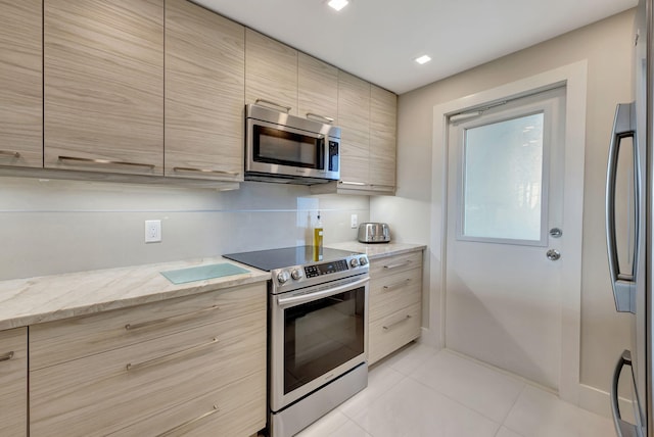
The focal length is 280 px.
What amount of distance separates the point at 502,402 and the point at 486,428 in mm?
299

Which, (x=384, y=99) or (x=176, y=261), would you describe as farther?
(x=384, y=99)

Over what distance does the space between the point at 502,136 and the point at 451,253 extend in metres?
0.99

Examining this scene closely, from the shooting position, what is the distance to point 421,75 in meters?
2.24

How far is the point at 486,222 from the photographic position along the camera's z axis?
2158mm

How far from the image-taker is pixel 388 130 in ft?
8.38

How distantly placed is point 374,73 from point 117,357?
236 cm

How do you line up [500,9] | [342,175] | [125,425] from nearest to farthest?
1. [125,425]
2. [500,9]
3. [342,175]

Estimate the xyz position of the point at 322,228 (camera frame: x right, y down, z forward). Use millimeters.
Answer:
(-40, 85, 2414)

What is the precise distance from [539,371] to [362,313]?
4.23 ft

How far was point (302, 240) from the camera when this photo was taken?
2297 mm

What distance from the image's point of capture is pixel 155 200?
1610 millimetres

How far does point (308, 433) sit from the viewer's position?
151 centimetres

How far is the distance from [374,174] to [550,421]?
1964 mm

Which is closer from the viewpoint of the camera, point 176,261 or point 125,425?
point 125,425

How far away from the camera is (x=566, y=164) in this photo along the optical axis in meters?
1.71

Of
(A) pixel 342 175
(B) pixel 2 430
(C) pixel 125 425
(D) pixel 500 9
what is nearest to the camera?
(B) pixel 2 430

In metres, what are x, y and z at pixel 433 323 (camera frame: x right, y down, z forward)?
(0.93, 0.91, 2.40)

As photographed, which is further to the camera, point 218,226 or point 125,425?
point 218,226

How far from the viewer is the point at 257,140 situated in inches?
64.4

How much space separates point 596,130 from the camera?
5.29 ft

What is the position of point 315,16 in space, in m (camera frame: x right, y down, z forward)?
(-0.07, -1.14, 1.56)

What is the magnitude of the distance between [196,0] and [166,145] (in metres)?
0.78
